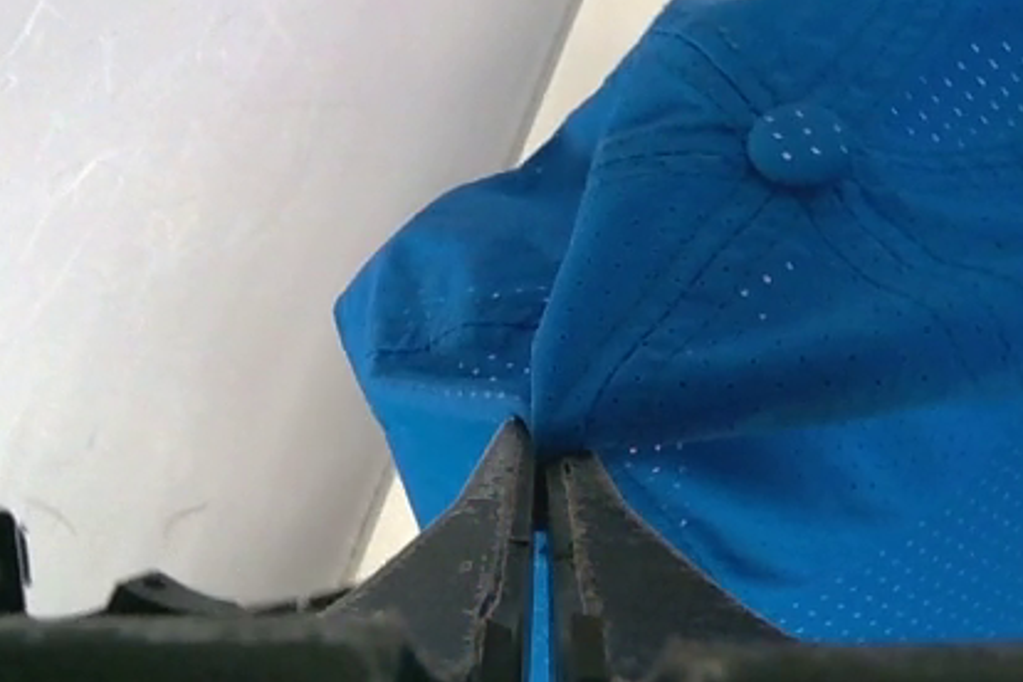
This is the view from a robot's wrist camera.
Which of the top button near column 799, row 147 or the blue cap near column 826, row 268 would a wiper moving downward from the image's top border reach sooner? Format: JSON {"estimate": "the top button"}
Sorting detections by x descending, would the top button near column 799, row 147 come before or after an object sitting exactly at the image centre? Format: JSON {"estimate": "before"}
